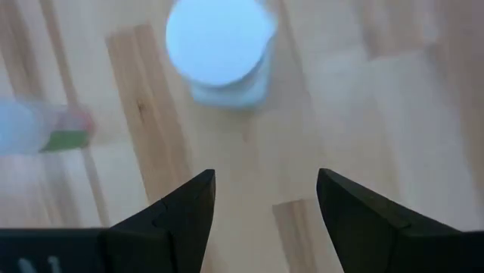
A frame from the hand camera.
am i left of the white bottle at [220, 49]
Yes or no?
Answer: no
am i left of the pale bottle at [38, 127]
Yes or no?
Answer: no
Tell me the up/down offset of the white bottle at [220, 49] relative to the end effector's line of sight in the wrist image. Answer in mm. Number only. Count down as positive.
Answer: -54
